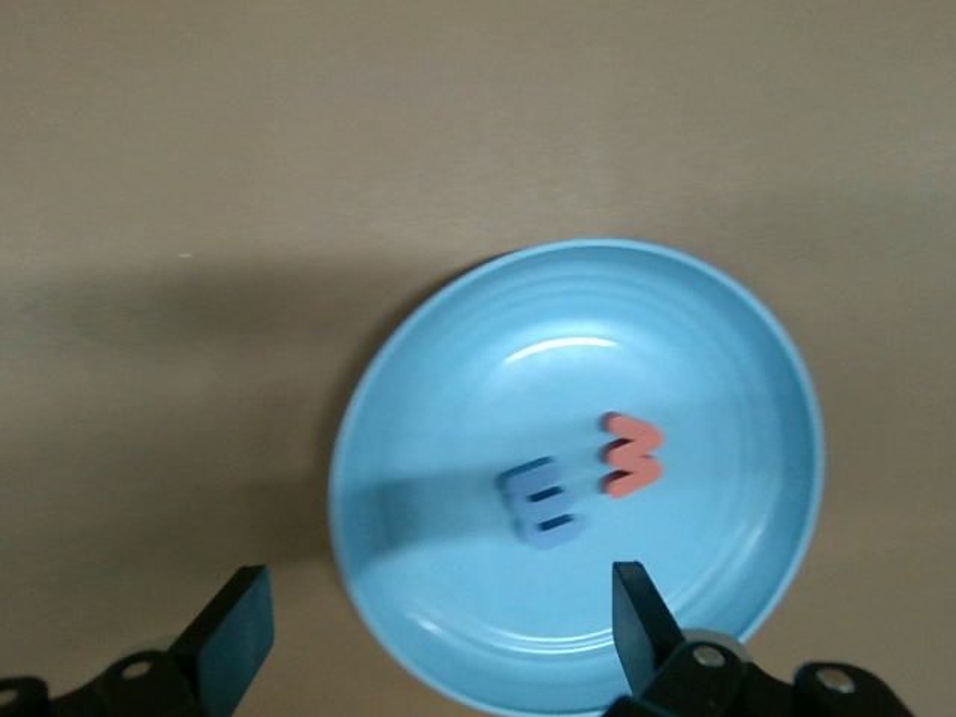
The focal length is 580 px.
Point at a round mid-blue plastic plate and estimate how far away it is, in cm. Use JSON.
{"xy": [559, 335], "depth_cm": 23.3}
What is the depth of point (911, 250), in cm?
25.5
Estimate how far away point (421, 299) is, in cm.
22.8
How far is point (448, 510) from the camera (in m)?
0.236
